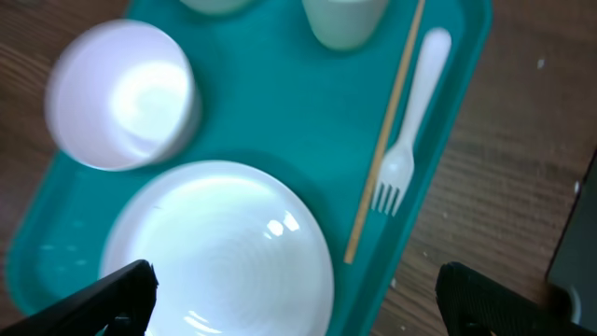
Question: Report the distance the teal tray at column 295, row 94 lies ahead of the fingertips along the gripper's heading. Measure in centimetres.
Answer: About 19.7 centimetres.

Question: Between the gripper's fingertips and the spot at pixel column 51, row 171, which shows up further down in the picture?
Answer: The gripper's fingertips.

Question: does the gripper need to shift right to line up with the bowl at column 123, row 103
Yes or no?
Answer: No.

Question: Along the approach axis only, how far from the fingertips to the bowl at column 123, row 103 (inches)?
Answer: About 8.0 inches.

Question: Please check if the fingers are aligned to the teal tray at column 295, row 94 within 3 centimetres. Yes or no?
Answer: Yes.

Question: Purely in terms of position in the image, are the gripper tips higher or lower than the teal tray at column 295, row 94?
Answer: Lower.

